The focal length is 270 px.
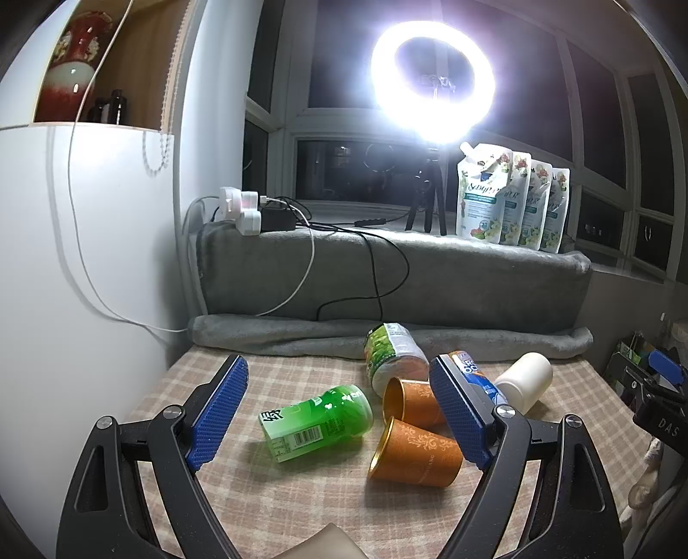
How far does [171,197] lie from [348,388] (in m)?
0.438

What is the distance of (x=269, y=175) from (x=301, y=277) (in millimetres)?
783

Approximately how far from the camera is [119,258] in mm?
288

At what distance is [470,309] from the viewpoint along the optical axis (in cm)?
43.4

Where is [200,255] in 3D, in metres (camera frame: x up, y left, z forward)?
(0.055, 0.248, 0.426)

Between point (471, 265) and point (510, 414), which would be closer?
point (510, 414)

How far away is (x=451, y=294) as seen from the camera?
16.85 inches

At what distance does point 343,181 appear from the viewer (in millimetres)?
1133

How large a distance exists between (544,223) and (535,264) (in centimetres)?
16.9

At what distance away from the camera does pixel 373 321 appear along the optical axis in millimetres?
449

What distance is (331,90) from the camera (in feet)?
3.067

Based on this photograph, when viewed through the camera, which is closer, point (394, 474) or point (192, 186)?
point (394, 474)

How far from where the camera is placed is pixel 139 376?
32.8cm

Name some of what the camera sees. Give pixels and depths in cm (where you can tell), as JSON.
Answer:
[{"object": "checked tablecloth", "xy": [275, 508], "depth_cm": 18.0}, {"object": "green bottle", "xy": [318, 422], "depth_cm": 24.0}, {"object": "clear green-labelled bottle", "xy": [391, 353]}, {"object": "ring light", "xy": [432, 82]}]

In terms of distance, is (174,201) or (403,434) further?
(174,201)

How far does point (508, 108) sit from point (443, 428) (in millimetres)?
1408

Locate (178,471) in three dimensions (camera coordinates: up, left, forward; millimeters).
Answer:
(-48, 42, 47)

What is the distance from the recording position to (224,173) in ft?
1.875
